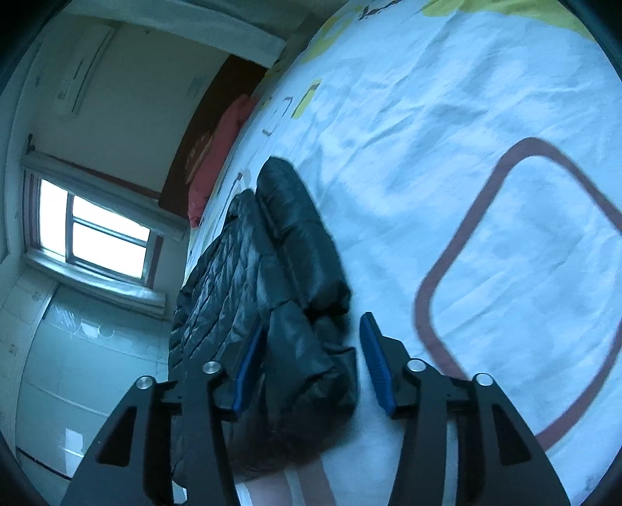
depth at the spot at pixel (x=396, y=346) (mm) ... 82
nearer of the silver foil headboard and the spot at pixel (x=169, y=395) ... not in view
